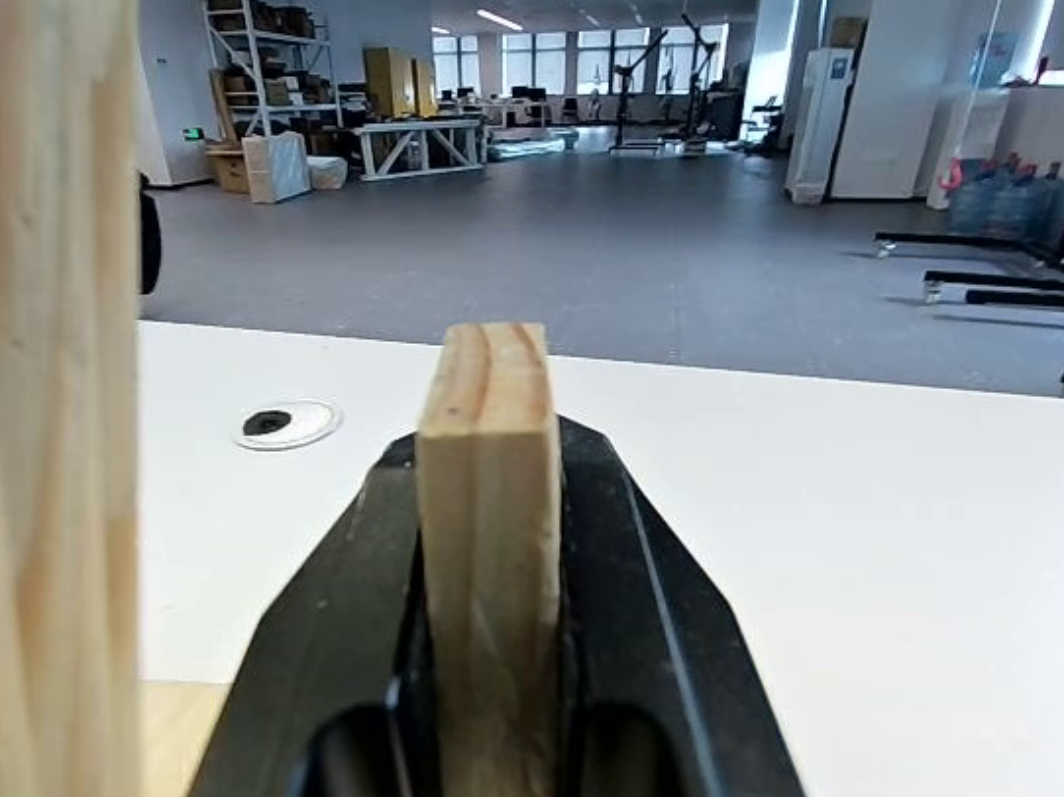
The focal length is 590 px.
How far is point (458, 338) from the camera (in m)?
0.07
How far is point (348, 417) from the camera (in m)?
0.32
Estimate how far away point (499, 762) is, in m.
0.06
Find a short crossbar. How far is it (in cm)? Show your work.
Pixel: (493, 552)
Opposite edges: (425, 584), (558, 584)
Size in the image = 558 - 425 = 133 px
Actual size ≈ 1.3 cm
Distance from the camera = focal length * actual size / size in the image = 590 * 1.3 / 133 = 5.8 cm
